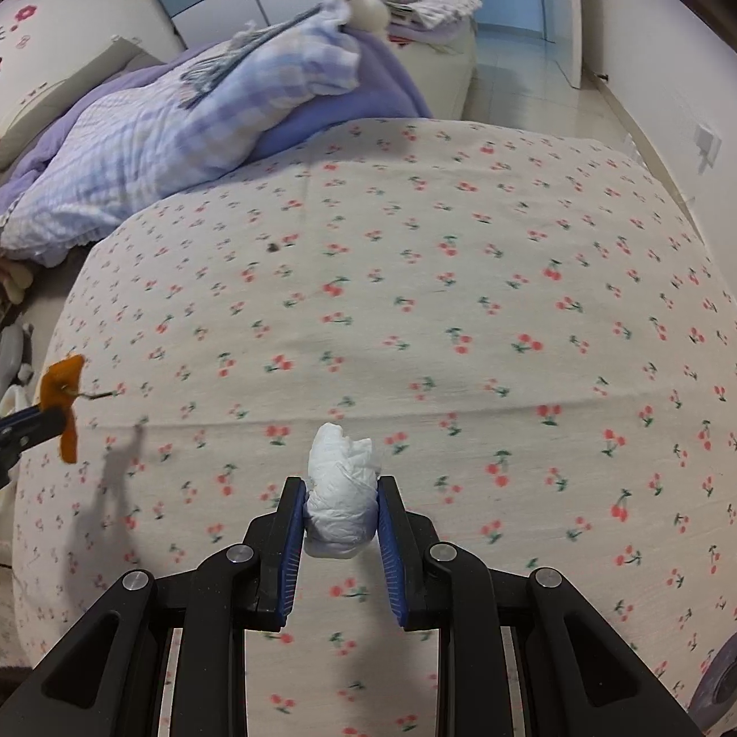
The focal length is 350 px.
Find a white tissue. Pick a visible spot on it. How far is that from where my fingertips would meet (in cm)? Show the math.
Where the fingertips would meet: pixel (344, 496), depth: about 12.9 cm
White tissue: pixel (343, 466), depth: about 11.4 cm
Ahead = object depth - fingertip depth = 11.4 - 12.9 = -1.5 cm
Right of the fingertips: about 0.0 cm
Down from the fingertips: about -1.4 cm
Straight-line distance = sqrt(ahead^2 + right^2 + down^2) = sqrt((-1.5)^2 + 0.0^2 + (-1.4)^2) = 2.1 cm
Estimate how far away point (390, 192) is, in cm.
25.7
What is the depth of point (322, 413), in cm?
19.7
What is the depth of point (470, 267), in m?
0.213
